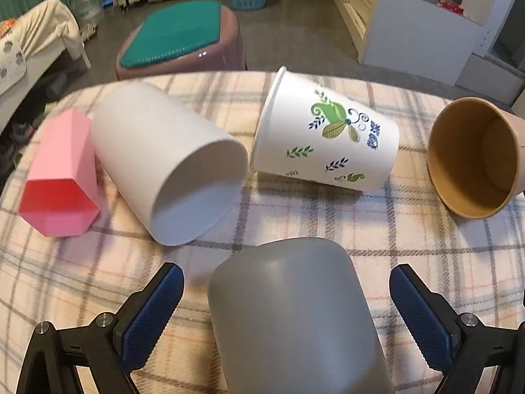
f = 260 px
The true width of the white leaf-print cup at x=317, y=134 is 2.1 in.
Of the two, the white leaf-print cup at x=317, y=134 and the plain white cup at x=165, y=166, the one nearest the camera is the plain white cup.
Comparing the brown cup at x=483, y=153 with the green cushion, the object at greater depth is the green cushion.
